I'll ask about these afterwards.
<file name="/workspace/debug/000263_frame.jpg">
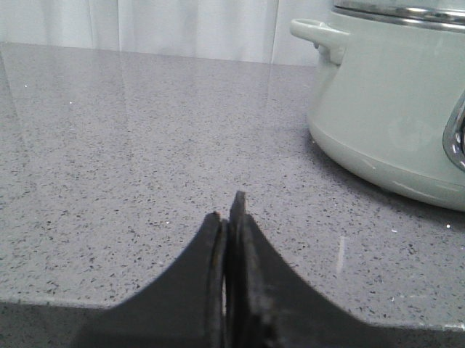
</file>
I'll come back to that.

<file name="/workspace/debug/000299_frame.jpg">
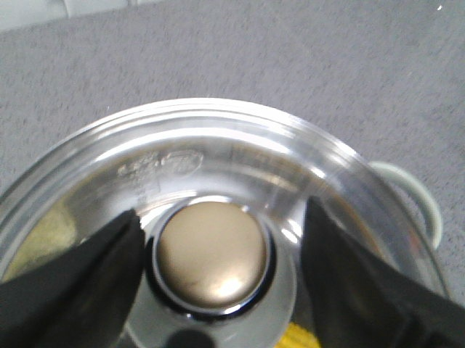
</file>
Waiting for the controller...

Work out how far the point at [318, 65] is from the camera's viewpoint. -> About 47.8 centimetres.
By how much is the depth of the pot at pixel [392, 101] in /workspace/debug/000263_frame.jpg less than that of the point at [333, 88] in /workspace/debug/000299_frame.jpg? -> 20.1 centimetres.
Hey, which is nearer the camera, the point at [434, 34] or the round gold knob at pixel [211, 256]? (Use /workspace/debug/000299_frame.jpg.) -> The round gold knob at pixel [211, 256].
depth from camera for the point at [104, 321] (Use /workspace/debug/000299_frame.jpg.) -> About 8.8 centimetres.
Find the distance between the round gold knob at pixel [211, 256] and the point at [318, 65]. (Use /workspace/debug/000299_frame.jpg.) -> About 41.0 centimetres.
